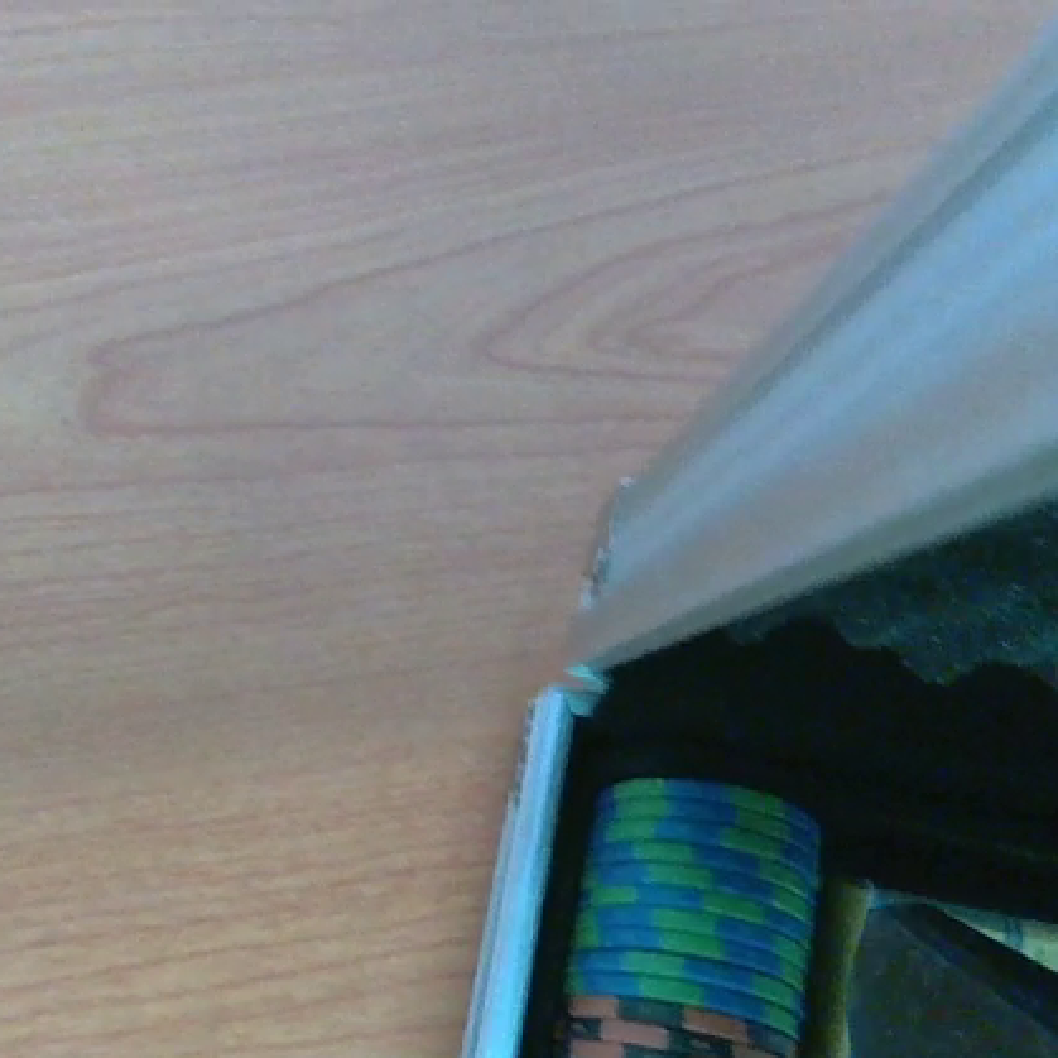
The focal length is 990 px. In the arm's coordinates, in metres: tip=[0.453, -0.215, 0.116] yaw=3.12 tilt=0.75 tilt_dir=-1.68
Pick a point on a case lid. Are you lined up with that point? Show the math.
Case lid: pixel (1003, 352)
Where the gripper would land, going straight down: (357, 950)
Gap right in the image ~ 0.032 m
Gap up in the image ~ 0.036 m
Image right, in the arm's axes = (cos(yaw), sin(yaw)) = (cos(3.12), sin(3.12)) = (-1.000, 0.022)
Image up, in the arm's axes = (-sin(yaw), cos(yaw)) = (-0.022, -1.000)
Move = gap right * image right + gap up * image up = 0.032 * (-1.000, 0.022) + 0.036 * (-0.022, -1.000) = (-0.033, -0.035) m
Target = tip + move = (0.453, -0.215) + (-0.033, -0.035) = (0.420, -0.250) m
Distance to move = sqrt((-0.033)**2 + (-0.035)**2) = 0.048 m
Lined up (within 0.02 m)? 0.048 >= 0.02, so no
